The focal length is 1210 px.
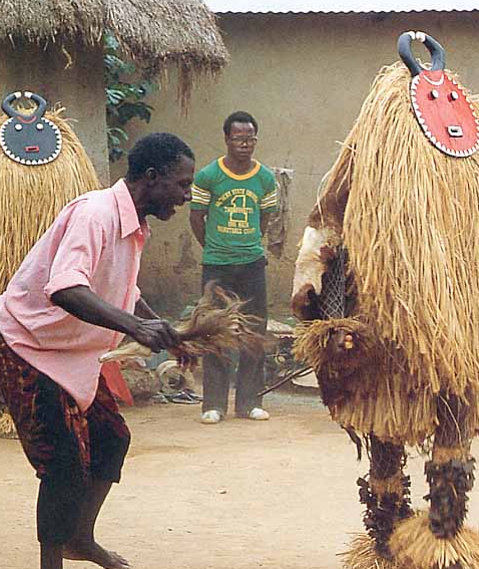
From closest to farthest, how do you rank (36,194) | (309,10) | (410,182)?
(410,182)
(36,194)
(309,10)

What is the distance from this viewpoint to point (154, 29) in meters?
7.88

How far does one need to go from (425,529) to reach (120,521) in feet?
5.28

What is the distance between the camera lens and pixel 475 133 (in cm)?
396

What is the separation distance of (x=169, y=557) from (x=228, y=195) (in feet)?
11.2

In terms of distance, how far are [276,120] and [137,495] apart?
5.42 m

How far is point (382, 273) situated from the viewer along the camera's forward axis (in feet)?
12.3

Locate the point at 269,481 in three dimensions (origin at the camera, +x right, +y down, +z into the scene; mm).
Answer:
(144, 957, 5884)

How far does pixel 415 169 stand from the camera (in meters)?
3.77

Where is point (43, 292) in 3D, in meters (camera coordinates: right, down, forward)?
(-0.62, 0.03, 3.79)

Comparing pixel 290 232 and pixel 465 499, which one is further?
pixel 290 232

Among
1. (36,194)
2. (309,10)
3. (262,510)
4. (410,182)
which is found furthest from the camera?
(309,10)

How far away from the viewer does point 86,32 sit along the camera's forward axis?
7.48 metres

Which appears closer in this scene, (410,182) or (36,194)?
(410,182)

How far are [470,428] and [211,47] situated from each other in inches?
189

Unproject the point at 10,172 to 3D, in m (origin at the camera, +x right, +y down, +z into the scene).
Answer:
(-1.25, -0.61, 6.58)

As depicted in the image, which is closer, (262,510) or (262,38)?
(262,510)

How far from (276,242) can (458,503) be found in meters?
4.51

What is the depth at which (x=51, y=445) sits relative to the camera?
381 cm

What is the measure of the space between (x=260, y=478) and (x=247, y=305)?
71.8 inches

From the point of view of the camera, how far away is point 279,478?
5.95m

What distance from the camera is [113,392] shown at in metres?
4.09

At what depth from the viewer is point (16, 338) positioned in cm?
379
